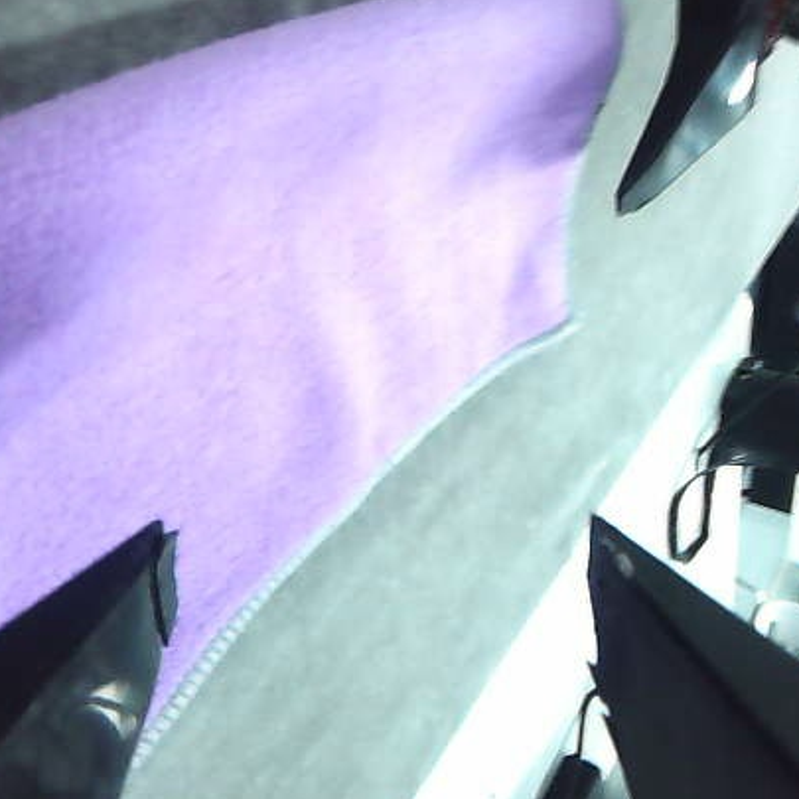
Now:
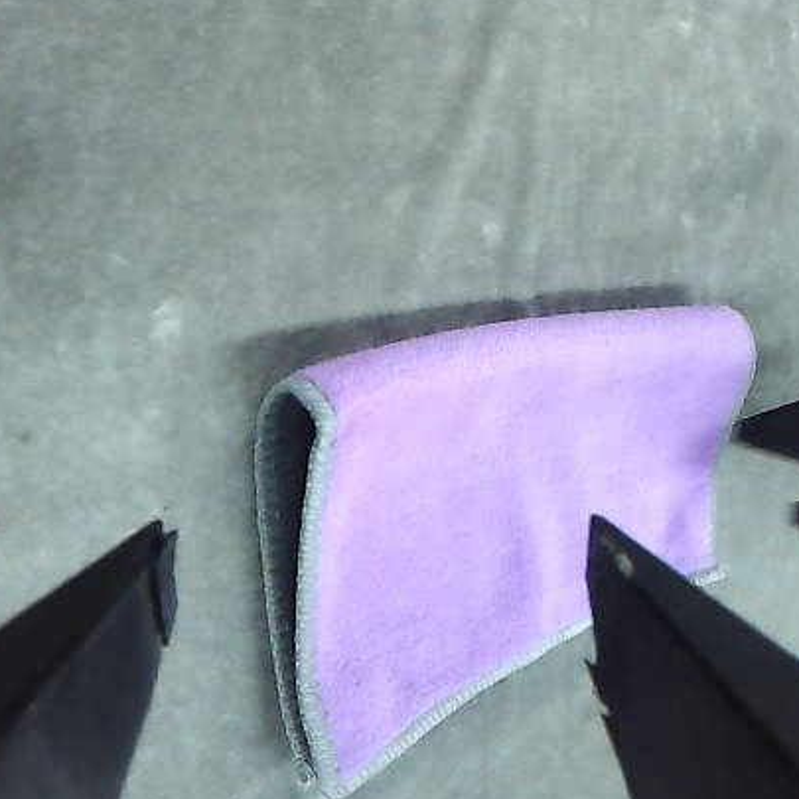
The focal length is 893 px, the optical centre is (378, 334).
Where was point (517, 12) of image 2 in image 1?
out of view
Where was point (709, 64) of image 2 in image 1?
out of view
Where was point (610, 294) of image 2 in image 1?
out of view
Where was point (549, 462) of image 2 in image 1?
[350, 247]
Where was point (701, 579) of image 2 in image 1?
[551, 326]
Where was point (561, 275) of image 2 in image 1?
out of view
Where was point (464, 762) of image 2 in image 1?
[277, 648]
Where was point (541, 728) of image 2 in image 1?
[374, 564]
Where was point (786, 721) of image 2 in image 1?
on the gripper
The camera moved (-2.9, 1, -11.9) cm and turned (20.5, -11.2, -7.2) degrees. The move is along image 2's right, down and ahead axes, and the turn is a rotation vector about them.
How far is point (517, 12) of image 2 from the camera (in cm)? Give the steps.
Same point in image 1: out of view, so can't triangulate
Depth ≈ 30.8 cm
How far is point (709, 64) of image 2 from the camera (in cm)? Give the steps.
Same point in image 1: out of view, so can't triangulate
Depth ≈ 39.3 cm
